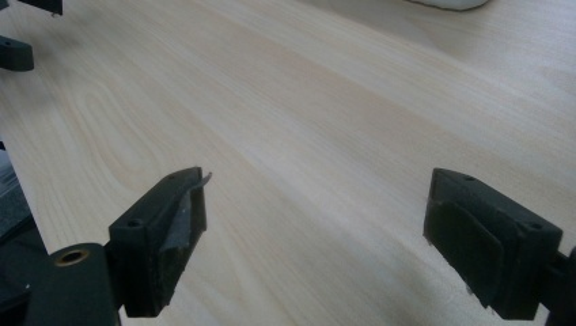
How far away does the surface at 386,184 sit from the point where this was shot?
Looking through the camera, the surface at 386,184 is about 14.5 cm away.

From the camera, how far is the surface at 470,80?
The estimated depth of the surface at 470,80 from the camera is 16.7 cm.

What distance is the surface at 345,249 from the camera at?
The z-distance from the camera to the surface at 345,249 is 13.2 cm.

